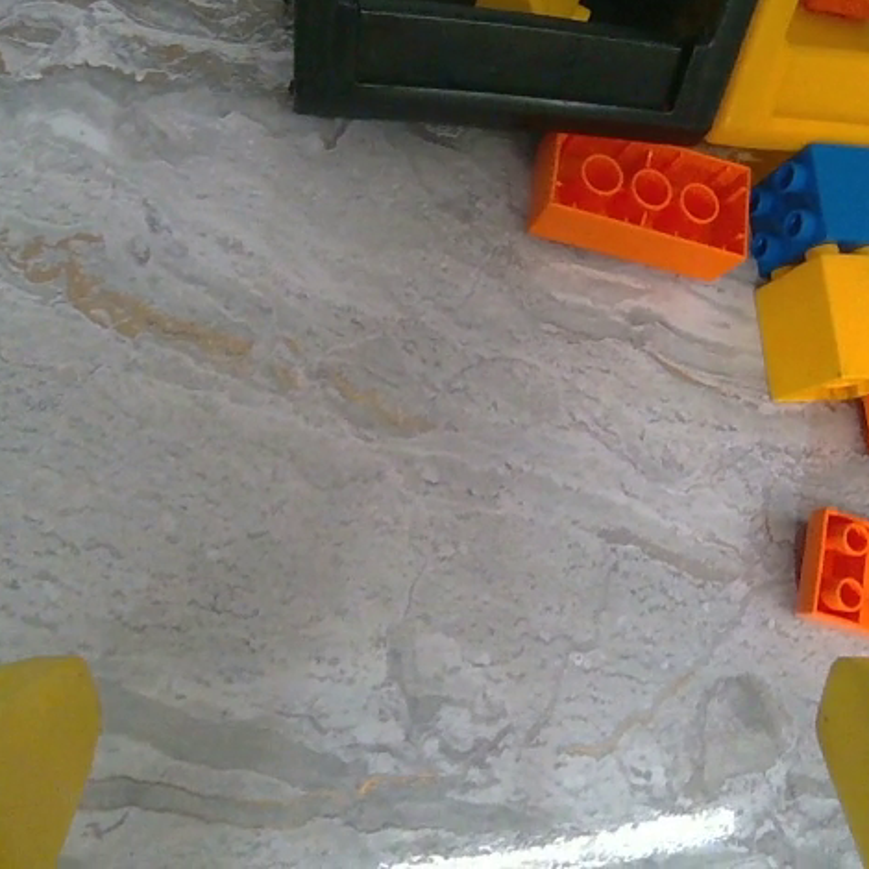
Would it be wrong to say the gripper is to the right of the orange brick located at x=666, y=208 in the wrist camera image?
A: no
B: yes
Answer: B
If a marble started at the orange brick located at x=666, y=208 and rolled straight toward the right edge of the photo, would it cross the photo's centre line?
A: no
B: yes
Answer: A
